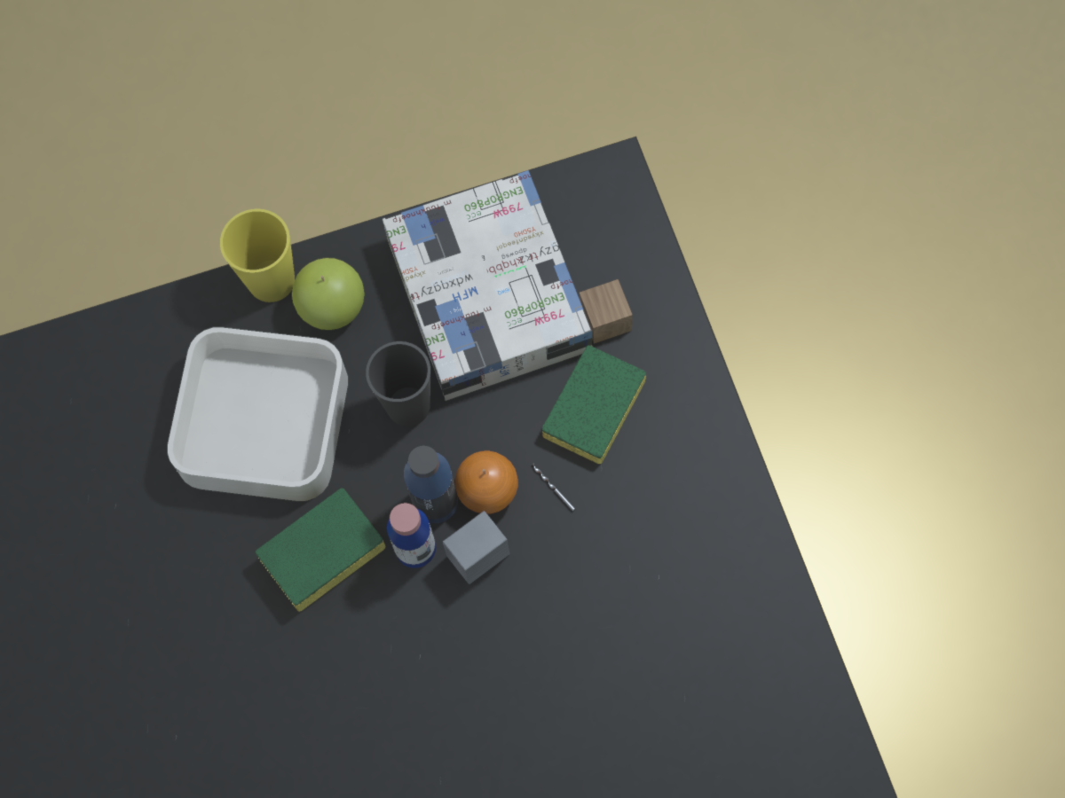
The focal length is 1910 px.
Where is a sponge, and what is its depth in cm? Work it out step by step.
Position in the image: (320, 549)
Endpoints: (276, 582), (365, 516)
Apparent size = sqrt((365 - 276)^2 + (582 - 516)^2) = 111 px
Real size: about 11.5 cm
Distance from the camera = focal length * real size / apparent size = 1910 * 11.5 / 111 = 197.9 cm
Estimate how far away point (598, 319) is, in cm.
205.9
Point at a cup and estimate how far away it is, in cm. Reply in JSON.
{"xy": [401, 380], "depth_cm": 206.8}
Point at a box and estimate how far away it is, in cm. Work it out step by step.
Position in the image: (487, 285)
Endpoints: (456, 194), (521, 374)
Apparent size = sqrt((521 - 456)^2 + (374 - 194)^2) = 191 px
Real size: about 21.4 cm
Distance from the camera = focal length * real size / apparent size = 1910 * 21.4 / 191 = 214.0 cm
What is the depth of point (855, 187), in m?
2.883
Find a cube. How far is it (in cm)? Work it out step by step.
Position in the image: (606, 310)
Endpoints: (598, 285), (615, 335)
Apparent size = sqrt((615 - 598)^2 + (335 - 285)^2) = 53 px
Real size: about 5.7 cm
Distance from the camera = focal length * real size / apparent size = 1910 * 5.7 / 53 = 205.4 cm
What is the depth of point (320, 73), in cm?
299.0
